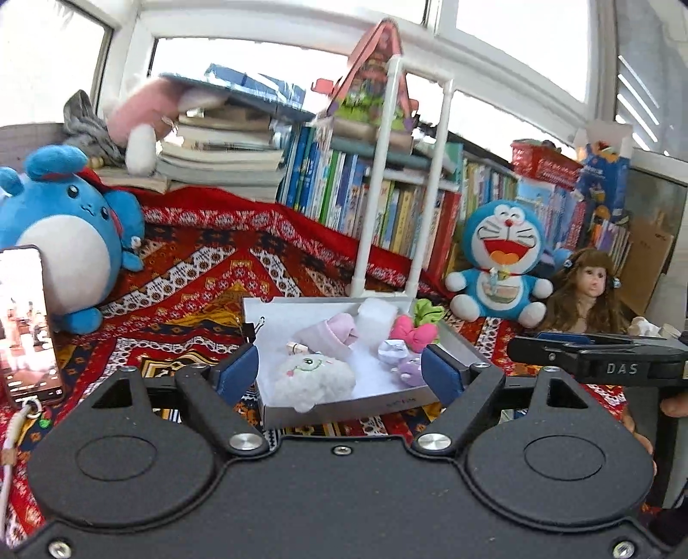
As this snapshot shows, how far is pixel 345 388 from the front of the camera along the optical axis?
1.046 feet

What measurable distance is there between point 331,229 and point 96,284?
1.248 feet

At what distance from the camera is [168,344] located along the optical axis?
362mm

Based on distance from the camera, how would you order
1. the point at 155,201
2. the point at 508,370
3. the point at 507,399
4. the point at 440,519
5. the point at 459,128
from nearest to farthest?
1. the point at 440,519
2. the point at 507,399
3. the point at 155,201
4. the point at 508,370
5. the point at 459,128

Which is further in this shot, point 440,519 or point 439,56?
point 439,56

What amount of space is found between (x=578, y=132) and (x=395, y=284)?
859 millimetres

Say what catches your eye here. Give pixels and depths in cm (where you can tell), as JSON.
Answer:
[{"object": "round blue-and-white plush creature", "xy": [69, 232], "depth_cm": 26.7}, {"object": "glossy lit phone", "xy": [26, 323]}, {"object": "rolled pale-pink knitted sock", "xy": [333, 336], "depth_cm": 38.4}, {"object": "red patterned woven cloth", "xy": [207, 267], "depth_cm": 46.5}, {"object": "embroidered green smile", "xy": [317, 368], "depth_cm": 32.5}, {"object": "shallow white cardboard tray", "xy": [400, 398], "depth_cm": 32.1}]

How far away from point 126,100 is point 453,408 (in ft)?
1.78

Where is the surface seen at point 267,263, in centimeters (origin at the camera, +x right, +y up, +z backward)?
(-11.7, 1.2, -50.0)

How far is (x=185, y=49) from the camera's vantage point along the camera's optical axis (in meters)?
0.54

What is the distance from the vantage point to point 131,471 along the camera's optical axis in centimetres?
4.2

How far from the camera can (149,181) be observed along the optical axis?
371mm

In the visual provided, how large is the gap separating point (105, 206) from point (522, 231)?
68.6 cm

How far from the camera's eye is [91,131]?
0.37 meters

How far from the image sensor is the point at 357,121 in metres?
0.53

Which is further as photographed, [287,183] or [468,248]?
[468,248]

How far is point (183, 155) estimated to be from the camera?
0.40 metres

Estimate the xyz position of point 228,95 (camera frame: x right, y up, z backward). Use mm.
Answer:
(-164, 255, -397)
